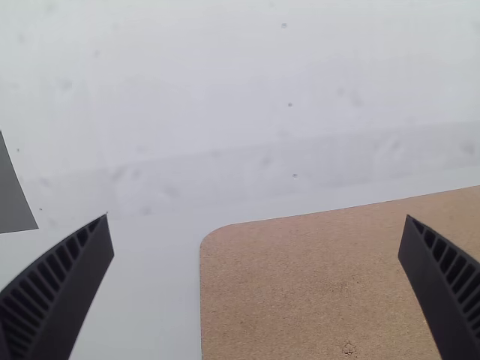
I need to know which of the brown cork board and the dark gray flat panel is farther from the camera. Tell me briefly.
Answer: Probably the dark gray flat panel.
